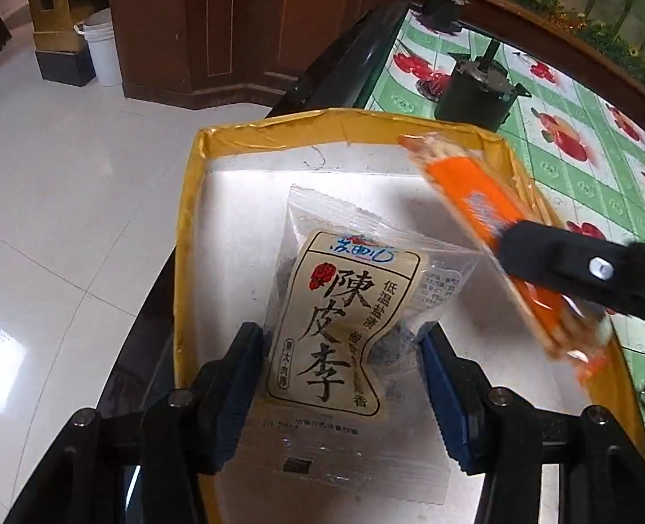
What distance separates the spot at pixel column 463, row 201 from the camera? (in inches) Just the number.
4.8
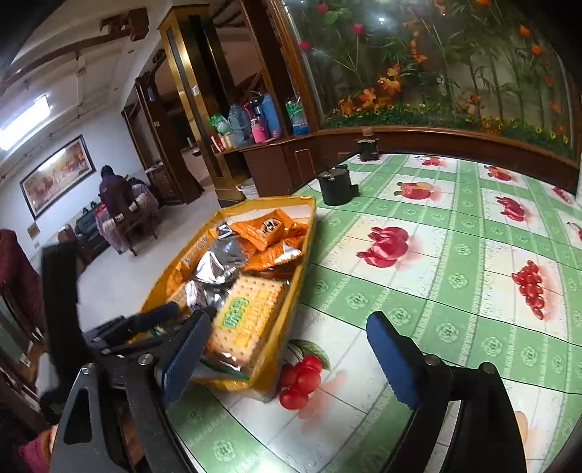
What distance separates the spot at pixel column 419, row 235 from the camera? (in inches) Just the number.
10.6
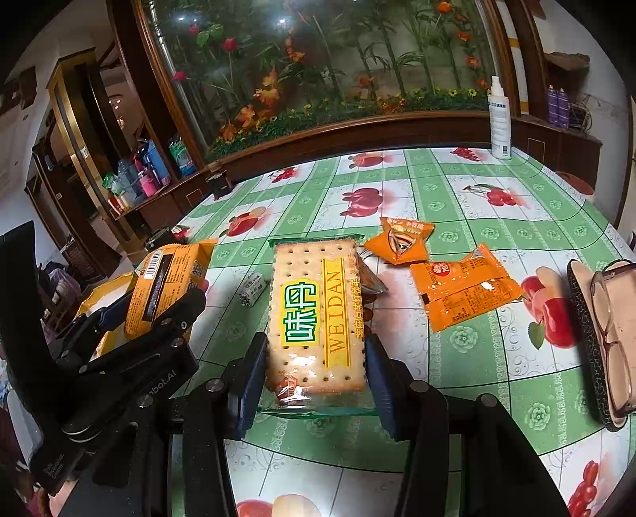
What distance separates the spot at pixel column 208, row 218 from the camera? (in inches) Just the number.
19.5
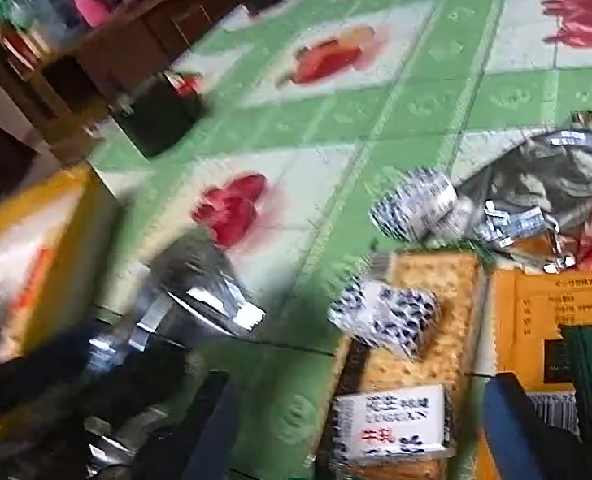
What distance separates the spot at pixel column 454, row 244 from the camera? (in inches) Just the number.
7.3
